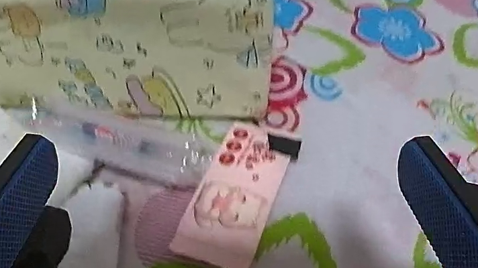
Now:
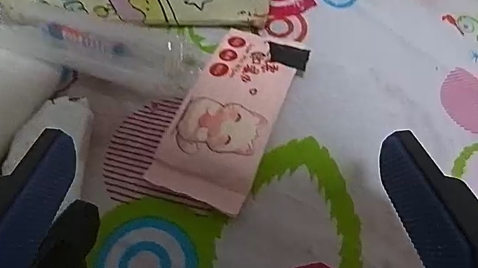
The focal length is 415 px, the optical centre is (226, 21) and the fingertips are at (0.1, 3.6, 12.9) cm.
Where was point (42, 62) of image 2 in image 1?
[78, 156]
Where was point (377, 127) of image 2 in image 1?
[356, 203]
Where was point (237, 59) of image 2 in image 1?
[241, 150]
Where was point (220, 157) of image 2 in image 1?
[230, 230]
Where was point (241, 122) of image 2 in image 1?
[246, 202]
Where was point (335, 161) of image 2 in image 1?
[321, 231]
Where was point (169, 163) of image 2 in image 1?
[189, 236]
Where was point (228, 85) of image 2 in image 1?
[235, 172]
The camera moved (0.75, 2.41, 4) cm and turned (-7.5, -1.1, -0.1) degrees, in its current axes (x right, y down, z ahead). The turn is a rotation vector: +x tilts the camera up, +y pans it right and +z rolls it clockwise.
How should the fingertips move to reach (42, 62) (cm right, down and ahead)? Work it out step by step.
Same point in image 1: (78, 156)
Lens distortion: large, but it has little effect on this depth
With the camera's turn undone = (78, 156) rotated by (7.5, 1.1, 0.1) degrees = (91, 97)
Parallax in x = 91 - 42 = 49 px
Pixels from centre = 91 - 226 = -135 px
Depth = (focal length × move right - pixels from centre × move ahead) / parallax = (415 × 0.75 - (-135) × 4) / 49 = (311.25 - (-540)) / 49 = 851.25 / 49 = 17.4 cm
Right of the camera ≈ -8.3 cm
Down from the camera ≈ 1.9 cm
From the fingertips = (right, down, depth) - fingertips = (-8.3, 1.9, 17.4) - (0.1, 3.6, 12.9) = (-8.4, -1.7, 4.5) cm
Would closing now pinch that exact spot? no
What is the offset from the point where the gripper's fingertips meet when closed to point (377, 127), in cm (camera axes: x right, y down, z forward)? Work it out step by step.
Same point in image 1: (356, 203)
Lens distortion: too large to triangulate
Depth ≈ 16.7 cm
Right of the camera ≈ 6.5 cm
Down from the camera ≈ 4.6 cm
From the fingertips = (right, down, depth) - fingertips = (6.5, 4.6, 16.7) - (0.1, 3.6, 12.9) = (6.4, 1.0, 3.8) cm
Would closing now pinch that exact spot? no
